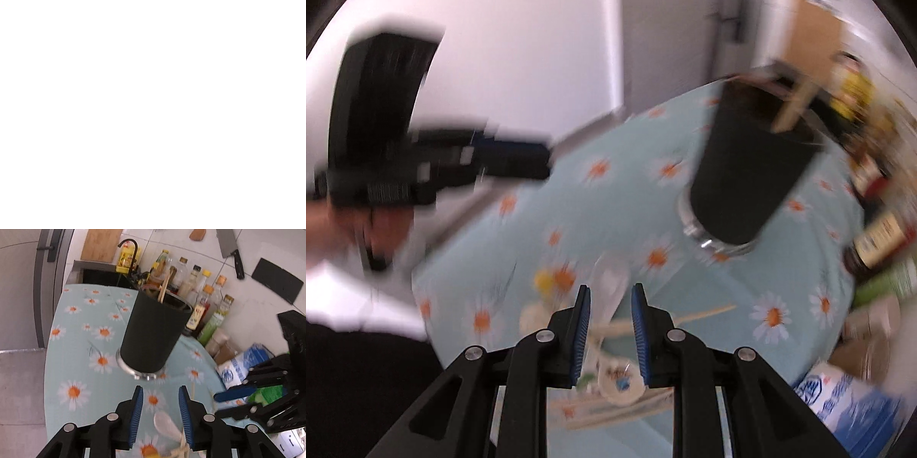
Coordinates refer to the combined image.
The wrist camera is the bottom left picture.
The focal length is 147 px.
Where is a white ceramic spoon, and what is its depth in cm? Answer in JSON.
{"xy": [166, 424], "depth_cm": 24.3}
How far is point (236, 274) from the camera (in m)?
0.416
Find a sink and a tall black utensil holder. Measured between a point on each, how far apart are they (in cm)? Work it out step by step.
Sink: at (104, 275), depth ~ 91.7 cm
Tall black utensil holder: at (155, 330), depth ~ 24.1 cm
Gap across the image ~ 69.0 cm
Depth gap = 91.7 - 24.1 = 67.6 cm
Total distance = sqrt(gap across the image**2 + depth gap**2) = sqrt(69.0**2 + 67.6**2) = 96.6 cm
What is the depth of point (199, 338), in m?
0.523
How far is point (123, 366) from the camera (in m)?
0.304
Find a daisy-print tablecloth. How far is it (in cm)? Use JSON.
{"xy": [75, 328], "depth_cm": 33.7}
